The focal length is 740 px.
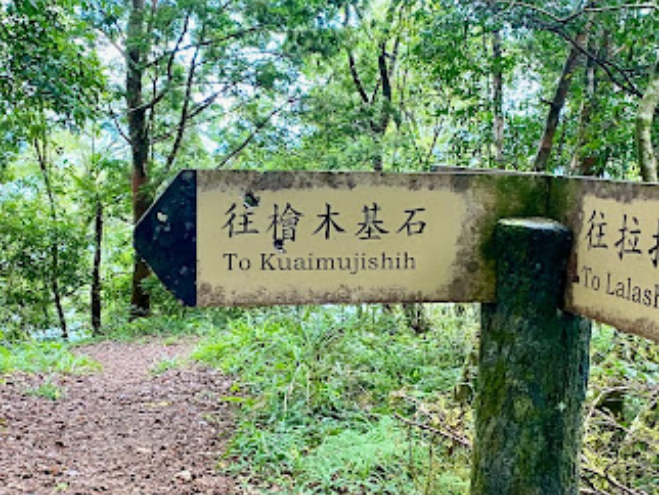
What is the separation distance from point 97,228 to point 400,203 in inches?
519

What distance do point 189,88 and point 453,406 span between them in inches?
407

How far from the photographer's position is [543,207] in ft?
5.84

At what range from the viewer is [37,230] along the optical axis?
13338 millimetres

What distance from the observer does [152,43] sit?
12.5 meters

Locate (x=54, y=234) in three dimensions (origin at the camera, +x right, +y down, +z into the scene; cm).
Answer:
(-508, -24, 1348)

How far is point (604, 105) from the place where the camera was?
17.2ft

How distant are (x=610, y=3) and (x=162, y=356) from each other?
6.78 metres

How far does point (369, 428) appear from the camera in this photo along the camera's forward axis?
535 cm

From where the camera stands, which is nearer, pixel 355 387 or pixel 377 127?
pixel 355 387

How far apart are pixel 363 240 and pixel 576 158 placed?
178 inches

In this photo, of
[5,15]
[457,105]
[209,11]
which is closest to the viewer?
[5,15]

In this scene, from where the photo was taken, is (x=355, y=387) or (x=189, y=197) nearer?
(x=189, y=197)

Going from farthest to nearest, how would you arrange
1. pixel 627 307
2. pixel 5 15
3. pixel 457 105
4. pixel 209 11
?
pixel 209 11 > pixel 457 105 > pixel 5 15 > pixel 627 307

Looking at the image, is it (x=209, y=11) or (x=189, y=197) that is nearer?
(x=189, y=197)

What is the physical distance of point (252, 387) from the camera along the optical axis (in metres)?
6.58

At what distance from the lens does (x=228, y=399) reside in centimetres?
635

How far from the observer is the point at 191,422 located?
620cm

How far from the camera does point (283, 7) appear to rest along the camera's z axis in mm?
9987

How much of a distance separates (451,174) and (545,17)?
13.7 ft

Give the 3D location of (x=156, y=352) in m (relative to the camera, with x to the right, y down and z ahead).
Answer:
(-2.38, 1.46, 10.02)

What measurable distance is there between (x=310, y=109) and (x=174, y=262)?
10546mm

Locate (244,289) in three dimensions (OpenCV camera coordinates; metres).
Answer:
(-0.20, 0.10, 1.70)
